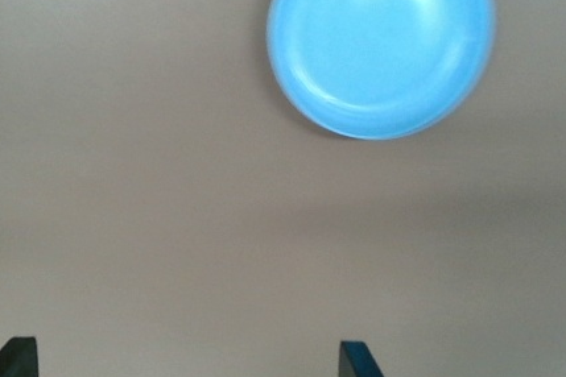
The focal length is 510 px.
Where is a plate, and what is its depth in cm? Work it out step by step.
Location: (383, 20)
Edges: (268, 27), (494, 27)
Size in pixels = 494 - 268 = 226 px
Physical size ≈ 20.8 cm
Distance = focal length · physical size / size in pixels = 510 · 20.8 / 226 = 46.9 cm
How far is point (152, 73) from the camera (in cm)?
51.8
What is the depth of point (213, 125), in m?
0.53
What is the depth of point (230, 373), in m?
0.61
